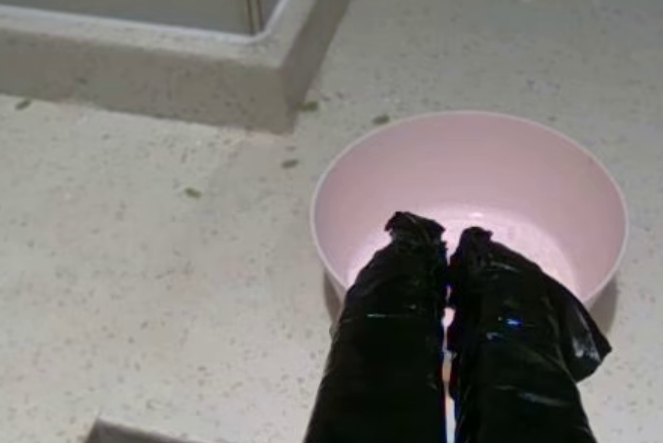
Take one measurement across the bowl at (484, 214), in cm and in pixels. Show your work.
Actual size ≈ 12.6 cm
Endpoints: (312, 209), (627, 219)
Size in pixels = √((627 − 312)² + (219 − 209)²) = 315 px
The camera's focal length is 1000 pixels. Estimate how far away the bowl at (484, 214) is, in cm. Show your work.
Distance from the camera = focal length × actual size / size in pixels = 1000 × 12.6 / 315 = 40.0 cm
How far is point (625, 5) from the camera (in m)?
0.56
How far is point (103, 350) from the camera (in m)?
0.42
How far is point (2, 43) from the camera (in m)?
0.50
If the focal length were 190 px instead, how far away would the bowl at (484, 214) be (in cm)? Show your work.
Distance from the camera = focal length × actual size / size in pixels = 190 × 12.6 / 315 = 7.6 cm
